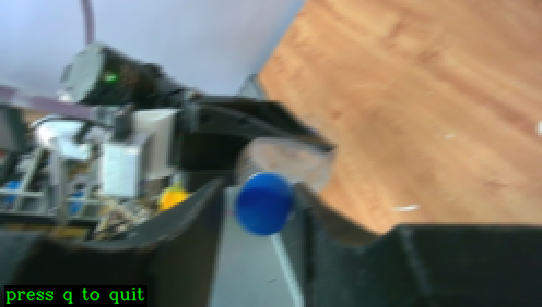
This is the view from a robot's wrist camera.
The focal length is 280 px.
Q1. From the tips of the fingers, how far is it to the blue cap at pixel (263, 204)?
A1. 0.015 metres

